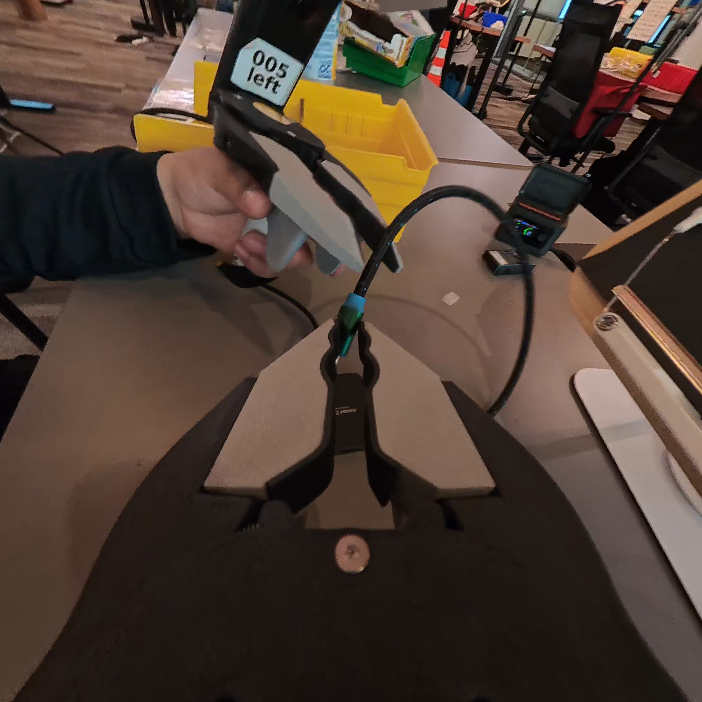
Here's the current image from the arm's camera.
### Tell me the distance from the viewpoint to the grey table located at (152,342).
about 242 mm

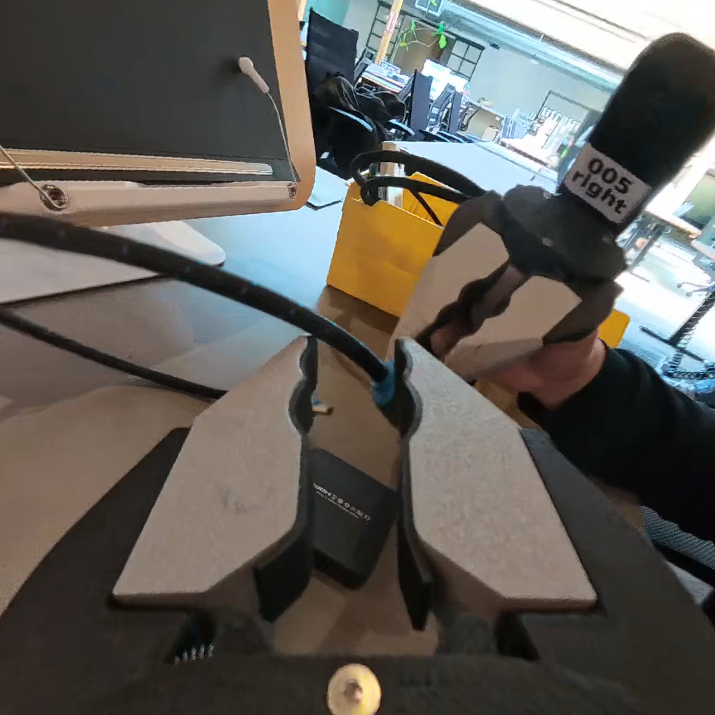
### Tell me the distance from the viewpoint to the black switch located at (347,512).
about 228 mm

